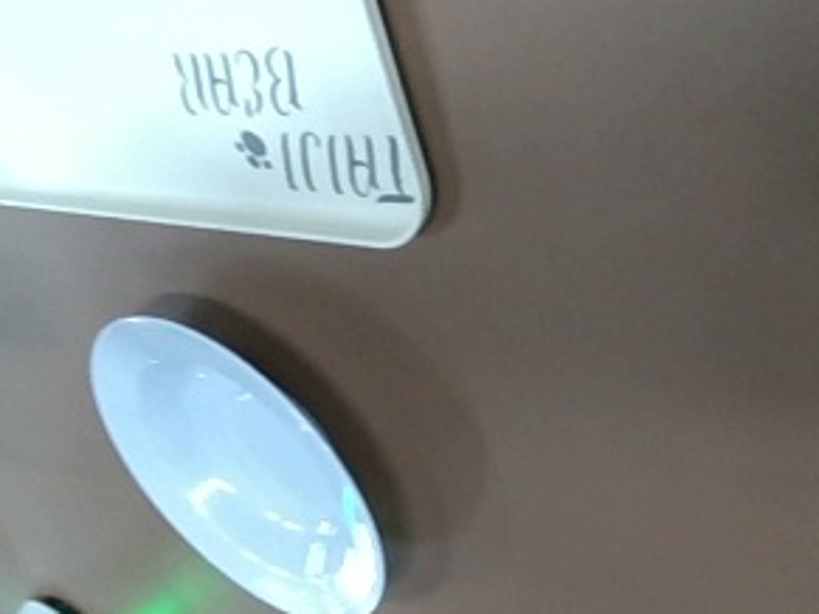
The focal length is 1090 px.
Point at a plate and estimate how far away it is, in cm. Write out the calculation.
Pixel: (226, 457)
Edge pixels: (101, 332), (375, 607)
Size in pixels = √((375 - 101)² + (607 - 332)²) = 388 px
Actual size ≈ 21.8 cm
Distance from the camera = focal length × actual size / size in pixels = 1090 × 21.8 / 388 = 61.2 cm
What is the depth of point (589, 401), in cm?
47.0
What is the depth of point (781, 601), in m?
0.47
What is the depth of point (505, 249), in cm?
44.7
